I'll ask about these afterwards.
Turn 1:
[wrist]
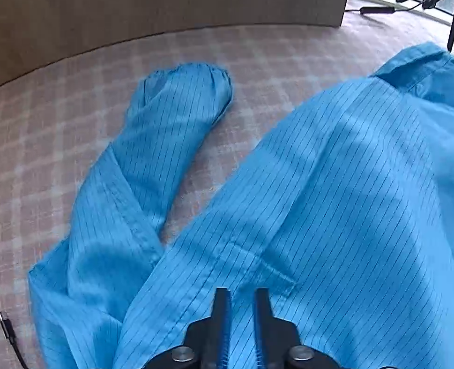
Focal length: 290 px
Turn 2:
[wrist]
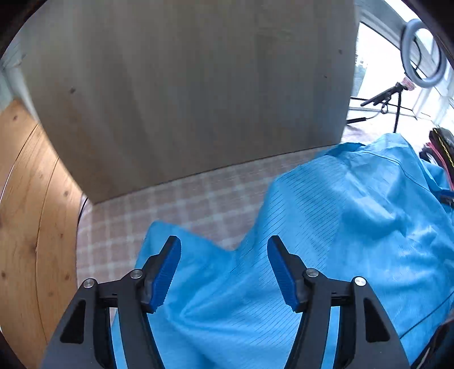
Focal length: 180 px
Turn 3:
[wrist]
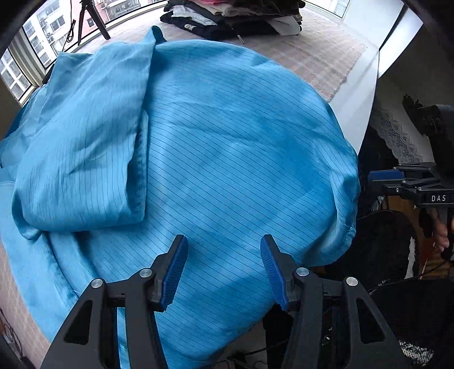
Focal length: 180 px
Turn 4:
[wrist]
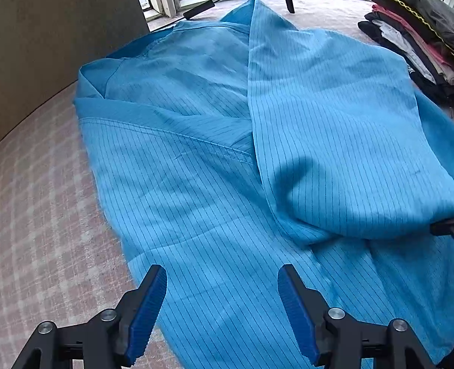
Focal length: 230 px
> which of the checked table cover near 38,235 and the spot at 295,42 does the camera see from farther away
The spot at 295,42
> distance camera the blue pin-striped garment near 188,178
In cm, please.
20.0cm
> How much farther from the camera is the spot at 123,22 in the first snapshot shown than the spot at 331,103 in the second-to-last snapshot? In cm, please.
11.5cm
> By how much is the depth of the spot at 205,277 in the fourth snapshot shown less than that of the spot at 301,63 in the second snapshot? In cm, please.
2.5cm
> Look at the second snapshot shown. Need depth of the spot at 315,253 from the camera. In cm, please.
19.0cm
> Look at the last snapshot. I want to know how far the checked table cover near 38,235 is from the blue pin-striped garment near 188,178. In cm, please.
21.9cm
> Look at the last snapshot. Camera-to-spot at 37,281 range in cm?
19.2cm
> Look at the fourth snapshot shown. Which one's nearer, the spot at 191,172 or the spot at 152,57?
The spot at 191,172
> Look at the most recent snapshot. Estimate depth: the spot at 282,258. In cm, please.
16.3cm
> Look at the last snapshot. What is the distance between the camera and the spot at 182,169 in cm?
20.4cm
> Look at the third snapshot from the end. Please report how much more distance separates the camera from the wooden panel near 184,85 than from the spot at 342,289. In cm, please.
12.2cm
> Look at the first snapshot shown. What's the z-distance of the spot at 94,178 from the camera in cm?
20.9cm
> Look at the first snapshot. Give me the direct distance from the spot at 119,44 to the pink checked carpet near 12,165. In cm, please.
18.9cm
